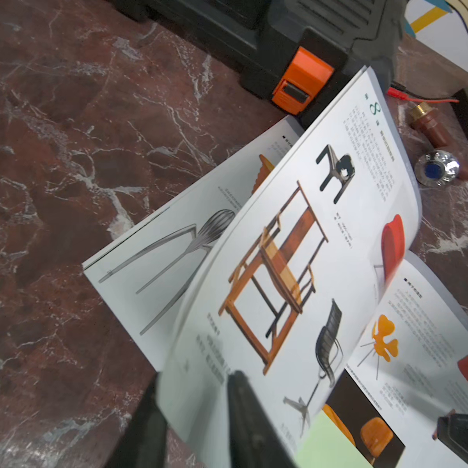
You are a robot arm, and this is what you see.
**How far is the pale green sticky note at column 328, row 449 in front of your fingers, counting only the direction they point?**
4.8 cm

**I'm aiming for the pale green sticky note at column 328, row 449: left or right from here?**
right

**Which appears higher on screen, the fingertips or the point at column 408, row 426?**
the fingertips

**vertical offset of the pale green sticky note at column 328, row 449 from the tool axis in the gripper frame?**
down by 14.5 cm

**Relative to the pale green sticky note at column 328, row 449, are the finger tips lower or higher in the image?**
higher

